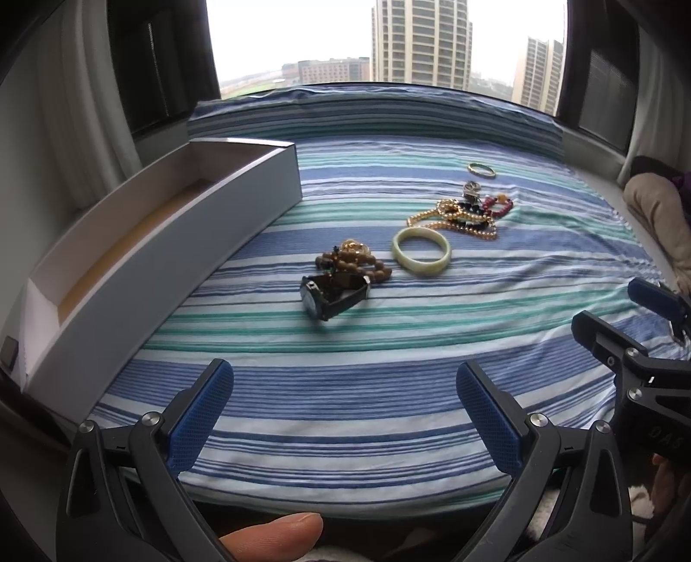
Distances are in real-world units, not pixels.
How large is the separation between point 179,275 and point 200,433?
24.8 centimetres

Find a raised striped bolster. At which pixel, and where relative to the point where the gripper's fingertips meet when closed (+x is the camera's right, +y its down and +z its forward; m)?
[376,113], offset (0.086, -0.487, 0.458)

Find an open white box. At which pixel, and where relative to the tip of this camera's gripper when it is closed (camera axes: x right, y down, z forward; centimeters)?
(164, 242), offset (-19.0, -8.1, 10.5)

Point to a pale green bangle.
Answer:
(421, 251)

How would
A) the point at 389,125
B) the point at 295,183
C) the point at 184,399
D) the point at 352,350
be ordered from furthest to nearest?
the point at 389,125 → the point at 295,183 → the point at 352,350 → the point at 184,399

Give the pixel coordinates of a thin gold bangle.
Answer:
(482, 170)

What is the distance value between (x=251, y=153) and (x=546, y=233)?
20.03 inches

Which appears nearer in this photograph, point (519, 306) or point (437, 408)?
point (437, 408)

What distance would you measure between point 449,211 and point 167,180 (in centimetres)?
54.8

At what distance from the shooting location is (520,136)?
0.58 m

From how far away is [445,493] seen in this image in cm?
15.2

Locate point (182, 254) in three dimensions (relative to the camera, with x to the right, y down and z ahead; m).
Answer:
(-0.183, -0.036, 0.264)

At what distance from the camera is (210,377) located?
8.9 cm

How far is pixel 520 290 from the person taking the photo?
0.909ft

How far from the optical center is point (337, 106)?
57.8 cm

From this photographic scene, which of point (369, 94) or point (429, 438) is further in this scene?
point (369, 94)

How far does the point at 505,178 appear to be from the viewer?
0.47 metres

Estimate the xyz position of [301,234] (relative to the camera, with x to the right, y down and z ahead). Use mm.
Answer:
(-57, -71, 357)

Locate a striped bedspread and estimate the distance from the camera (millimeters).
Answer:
(346, 381), 225 millimeters

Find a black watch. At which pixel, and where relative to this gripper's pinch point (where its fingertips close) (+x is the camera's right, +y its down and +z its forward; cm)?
[333,296], offset (-1.0, -2.4, 14.1)

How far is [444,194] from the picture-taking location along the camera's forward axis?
0.41 metres

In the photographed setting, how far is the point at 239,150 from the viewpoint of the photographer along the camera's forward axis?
38.5 cm

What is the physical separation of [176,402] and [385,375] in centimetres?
18.5
